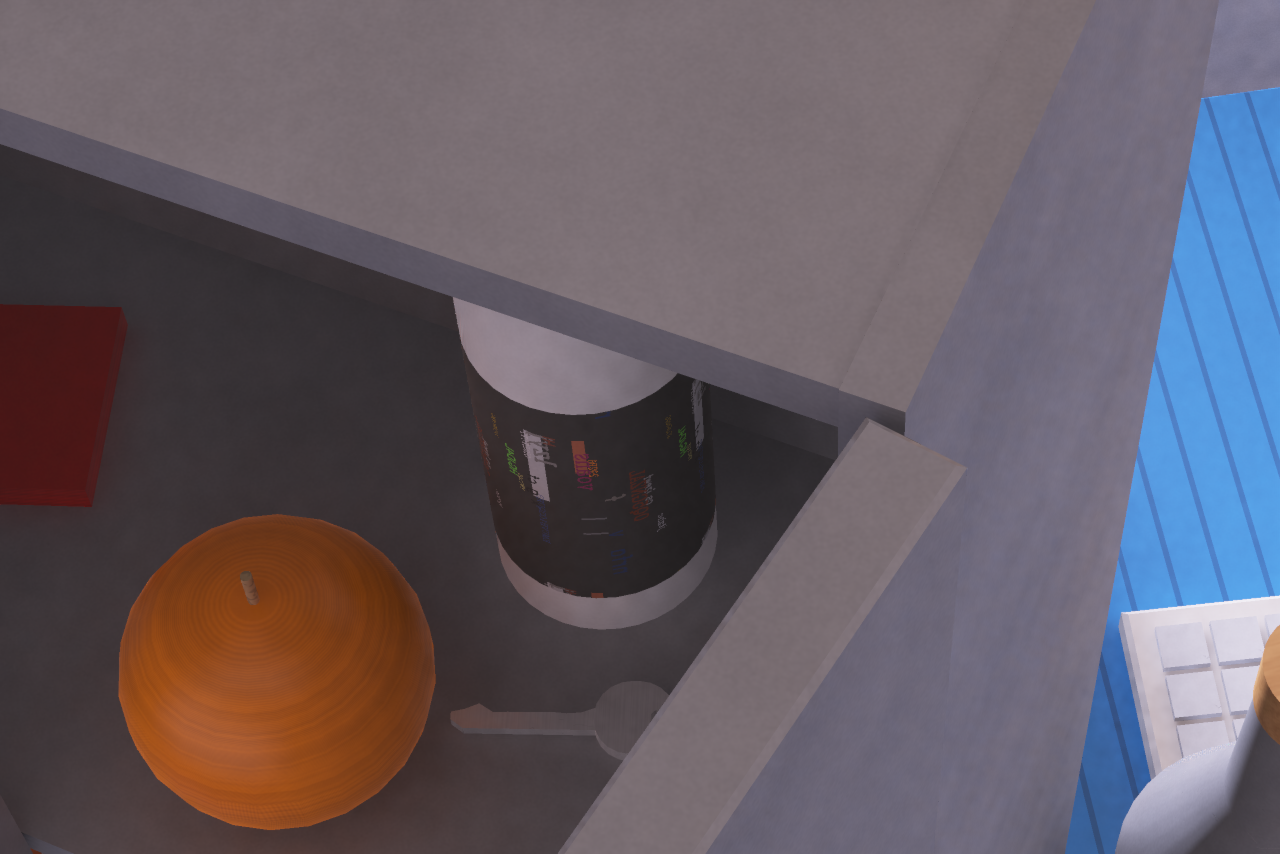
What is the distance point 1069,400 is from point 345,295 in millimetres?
276

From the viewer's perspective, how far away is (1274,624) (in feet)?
3.186

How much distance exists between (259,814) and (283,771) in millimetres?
16

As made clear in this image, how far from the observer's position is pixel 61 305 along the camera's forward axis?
720 mm

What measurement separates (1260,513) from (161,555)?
1.561ft

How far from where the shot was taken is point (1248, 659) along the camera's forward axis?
0.965 metres

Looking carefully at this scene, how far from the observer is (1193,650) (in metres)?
0.967

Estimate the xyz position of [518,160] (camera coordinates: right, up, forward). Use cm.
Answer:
(-1.6, 3.4, 36.7)

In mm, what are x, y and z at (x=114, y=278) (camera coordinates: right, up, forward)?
(-134, 38, 723)

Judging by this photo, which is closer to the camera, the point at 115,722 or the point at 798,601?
the point at 798,601

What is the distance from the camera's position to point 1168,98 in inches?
18.88

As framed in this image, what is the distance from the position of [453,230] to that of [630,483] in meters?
0.251

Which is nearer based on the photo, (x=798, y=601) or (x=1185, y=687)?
(x=798, y=601)

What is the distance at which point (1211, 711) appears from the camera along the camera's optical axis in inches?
37.58

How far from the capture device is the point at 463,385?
700 mm

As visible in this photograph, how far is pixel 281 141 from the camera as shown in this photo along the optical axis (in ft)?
1.217

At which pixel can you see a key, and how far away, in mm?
[602, 721], 644 mm

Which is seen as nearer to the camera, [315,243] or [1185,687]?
[315,243]
